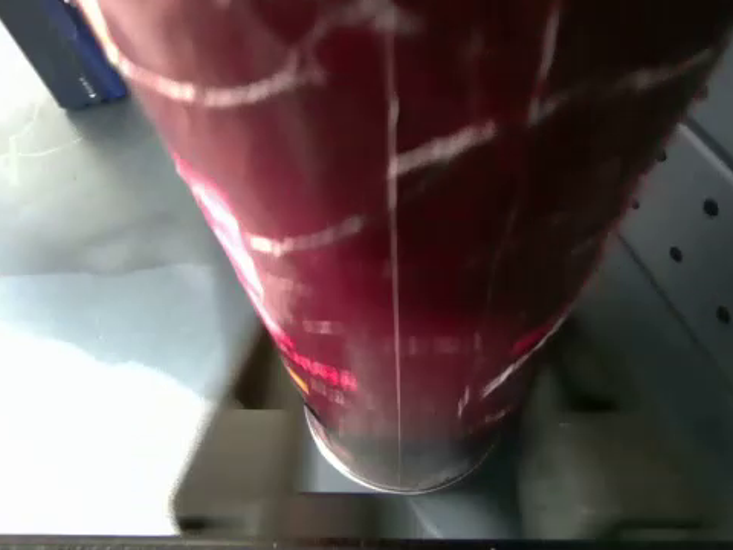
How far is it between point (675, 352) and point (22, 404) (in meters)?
0.232

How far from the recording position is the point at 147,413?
0.176 meters

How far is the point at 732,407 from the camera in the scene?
0.153 meters

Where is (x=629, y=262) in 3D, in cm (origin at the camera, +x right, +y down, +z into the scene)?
(9.9, -0.5, 18.4)

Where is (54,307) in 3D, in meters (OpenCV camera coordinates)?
(-0.126, 0.013, 0.201)

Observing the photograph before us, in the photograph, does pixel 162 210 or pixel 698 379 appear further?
pixel 162 210

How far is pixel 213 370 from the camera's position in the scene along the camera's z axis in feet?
0.597

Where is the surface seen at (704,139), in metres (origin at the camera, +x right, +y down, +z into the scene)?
(0.098, -0.039, 0.142)

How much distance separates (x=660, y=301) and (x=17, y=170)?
289 millimetres

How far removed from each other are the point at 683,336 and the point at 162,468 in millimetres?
181

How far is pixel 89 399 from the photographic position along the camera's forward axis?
180 millimetres

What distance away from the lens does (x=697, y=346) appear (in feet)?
0.539

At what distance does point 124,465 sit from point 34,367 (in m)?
0.057

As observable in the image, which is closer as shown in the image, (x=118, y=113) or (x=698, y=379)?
(x=698, y=379)

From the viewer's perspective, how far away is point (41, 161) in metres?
0.244

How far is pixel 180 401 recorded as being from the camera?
17.7 centimetres

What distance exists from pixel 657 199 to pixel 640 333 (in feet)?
0.153

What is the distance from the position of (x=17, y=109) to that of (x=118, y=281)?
138mm

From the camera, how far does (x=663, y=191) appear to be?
16.3cm

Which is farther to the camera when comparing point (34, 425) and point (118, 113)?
point (118, 113)

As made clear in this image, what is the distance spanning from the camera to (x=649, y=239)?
6.87 inches
